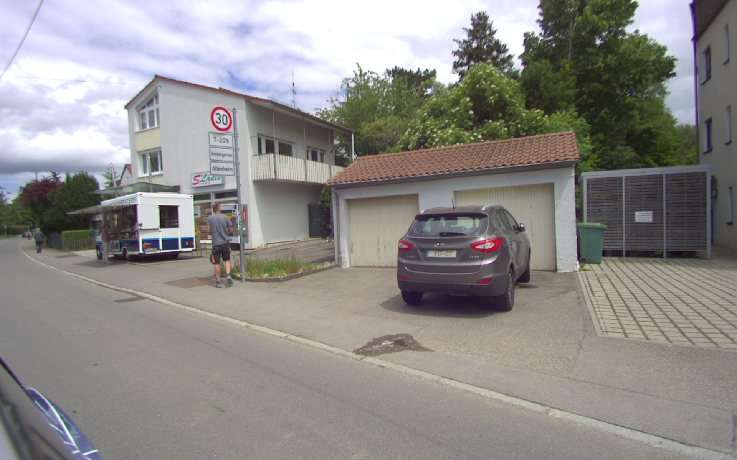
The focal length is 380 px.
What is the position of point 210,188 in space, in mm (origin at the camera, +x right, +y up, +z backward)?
(-8293, 2149, -20901)

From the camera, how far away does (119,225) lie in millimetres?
18088

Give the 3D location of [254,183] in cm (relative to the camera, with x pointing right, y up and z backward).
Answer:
(-563, 230, -1992)

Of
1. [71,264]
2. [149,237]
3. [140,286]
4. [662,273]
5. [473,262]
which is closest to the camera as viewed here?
[473,262]

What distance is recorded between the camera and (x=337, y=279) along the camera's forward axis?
975cm

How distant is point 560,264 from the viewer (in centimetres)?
907

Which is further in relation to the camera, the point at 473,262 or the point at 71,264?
the point at 71,264

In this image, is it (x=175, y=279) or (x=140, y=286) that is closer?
(x=140, y=286)

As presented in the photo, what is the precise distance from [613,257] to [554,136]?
13.1 ft

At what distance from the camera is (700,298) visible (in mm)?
5962

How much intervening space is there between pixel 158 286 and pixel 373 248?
5.88 meters

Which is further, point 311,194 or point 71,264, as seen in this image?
point 311,194

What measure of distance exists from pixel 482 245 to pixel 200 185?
18.9 m

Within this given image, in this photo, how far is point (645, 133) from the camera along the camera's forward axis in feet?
90.8

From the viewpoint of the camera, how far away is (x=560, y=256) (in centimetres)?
914

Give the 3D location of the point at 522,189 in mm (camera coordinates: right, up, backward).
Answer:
(3959, 938, -9500)

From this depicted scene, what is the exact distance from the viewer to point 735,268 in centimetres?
882

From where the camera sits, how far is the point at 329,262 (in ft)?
39.3

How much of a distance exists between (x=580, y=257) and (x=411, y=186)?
174 inches

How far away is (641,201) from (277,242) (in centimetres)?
1649

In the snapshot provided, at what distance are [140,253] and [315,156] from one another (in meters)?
14.3

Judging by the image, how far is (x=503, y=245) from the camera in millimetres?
5674

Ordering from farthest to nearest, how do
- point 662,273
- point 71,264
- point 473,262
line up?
1. point 71,264
2. point 662,273
3. point 473,262
